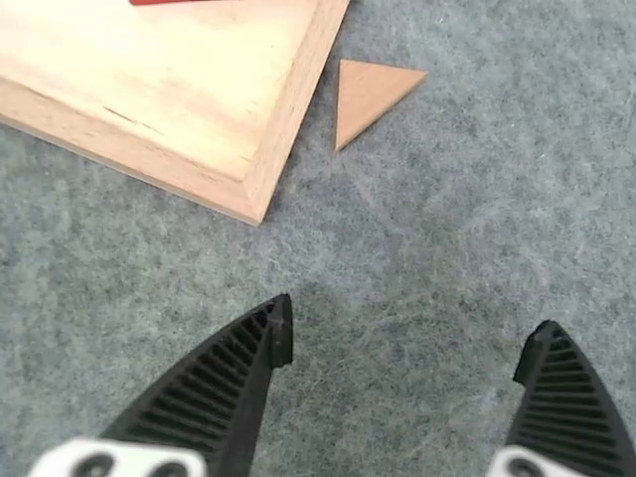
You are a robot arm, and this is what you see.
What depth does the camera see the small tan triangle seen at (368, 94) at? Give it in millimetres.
169 millimeters
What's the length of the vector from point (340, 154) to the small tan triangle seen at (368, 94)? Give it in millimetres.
25 millimeters
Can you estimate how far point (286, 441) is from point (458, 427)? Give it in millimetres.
66 millimeters
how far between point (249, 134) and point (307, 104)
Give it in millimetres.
23 millimeters
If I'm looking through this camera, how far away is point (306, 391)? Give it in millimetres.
154 millimeters
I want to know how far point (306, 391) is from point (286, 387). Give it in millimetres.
7 millimeters
